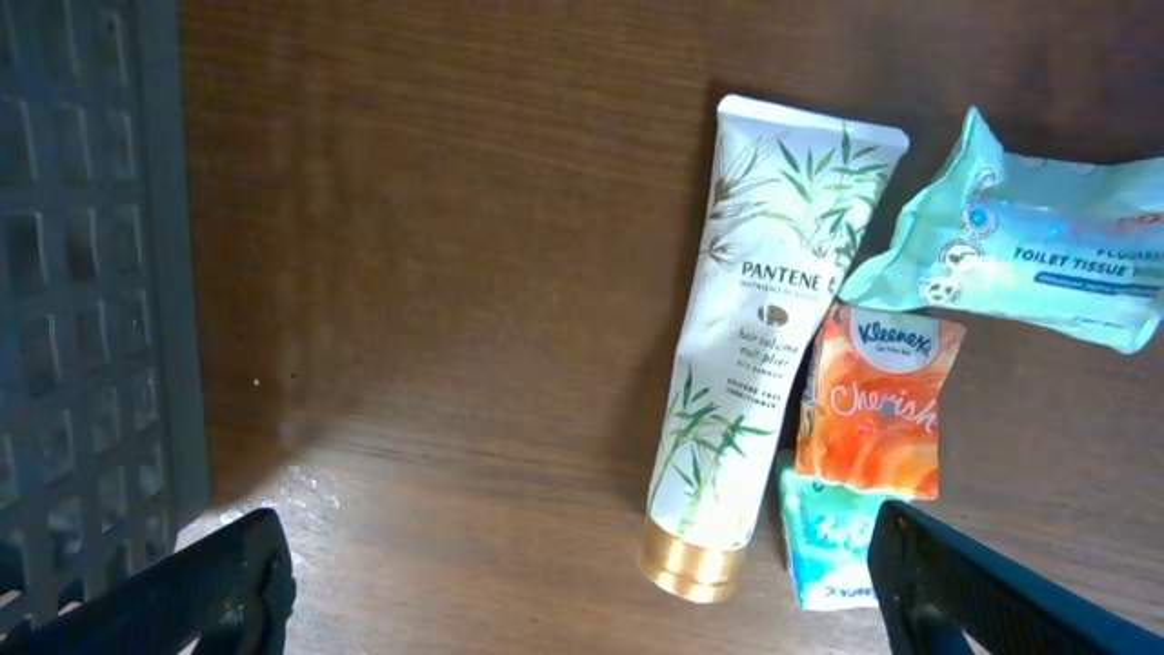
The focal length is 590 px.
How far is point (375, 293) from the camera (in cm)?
29.4
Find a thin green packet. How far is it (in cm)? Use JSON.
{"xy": [1028, 237], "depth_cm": 21.0}
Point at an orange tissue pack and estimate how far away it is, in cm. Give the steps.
Position in the image: (883, 357)
Edges: (863, 490), (891, 313)
Apparent span = sqrt((891 - 863)^2 + (490 - 313)^2) = 179 px
True span: about 7.3 cm
Depth = focal length * true span / apparent span = 590 * 7.3 / 179 = 24.1 cm
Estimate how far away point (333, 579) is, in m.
0.341
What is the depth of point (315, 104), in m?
0.275
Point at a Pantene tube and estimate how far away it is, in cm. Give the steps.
Position in the image: (806, 162)
Edges: (715, 602), (815, 113)
Apparent span = sqrt((815 - 715)^2 + (602 - 113)^2) = 499 px
True span: about 21.4 cm
Depth = focal length * true span / apparent span = 590 * 21.4 / 499 = 25.3 cm
